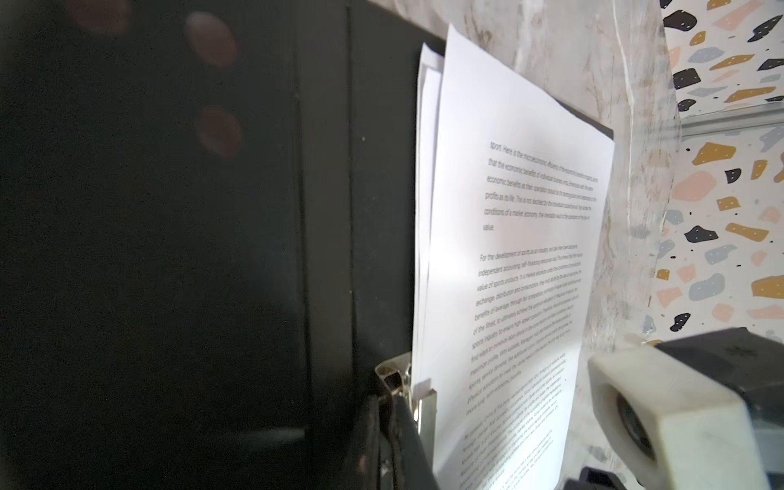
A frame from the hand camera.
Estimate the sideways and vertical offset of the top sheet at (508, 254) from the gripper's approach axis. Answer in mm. 64 mm to the right; 26 mm up
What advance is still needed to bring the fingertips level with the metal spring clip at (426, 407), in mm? 12 mm
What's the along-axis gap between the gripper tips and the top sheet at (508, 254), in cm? 6.3 cm
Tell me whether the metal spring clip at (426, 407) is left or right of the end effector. Right
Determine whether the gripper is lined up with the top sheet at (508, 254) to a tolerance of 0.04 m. No
